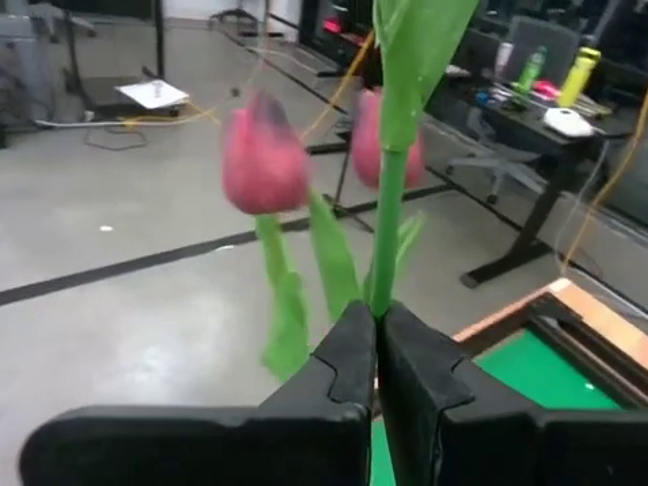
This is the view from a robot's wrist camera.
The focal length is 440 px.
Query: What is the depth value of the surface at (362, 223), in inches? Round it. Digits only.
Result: 92
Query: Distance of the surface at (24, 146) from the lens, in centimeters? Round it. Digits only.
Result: 239
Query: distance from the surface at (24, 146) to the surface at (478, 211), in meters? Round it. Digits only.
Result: 2.62
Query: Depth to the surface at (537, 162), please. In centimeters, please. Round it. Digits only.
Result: 292
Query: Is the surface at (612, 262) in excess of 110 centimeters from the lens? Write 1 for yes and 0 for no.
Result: 1
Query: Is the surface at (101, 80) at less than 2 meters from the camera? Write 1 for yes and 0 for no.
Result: 0
